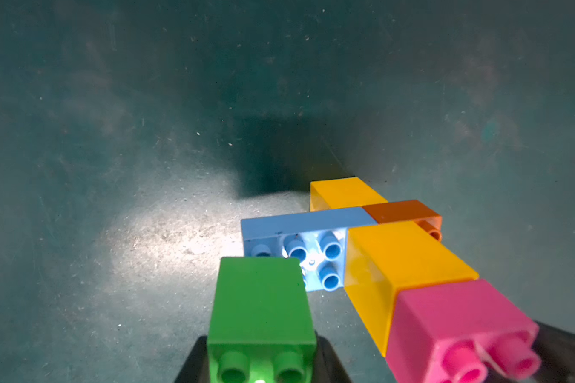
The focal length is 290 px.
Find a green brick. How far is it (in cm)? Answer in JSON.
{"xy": [261, 340], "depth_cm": 8.2}
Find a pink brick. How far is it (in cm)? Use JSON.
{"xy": [457, 327], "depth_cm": 8.6}
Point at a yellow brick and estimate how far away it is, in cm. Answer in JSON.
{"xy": [395, 258], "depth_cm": 11.0}
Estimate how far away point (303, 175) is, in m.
0.176
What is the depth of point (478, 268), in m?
0.221
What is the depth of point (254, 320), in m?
0.088
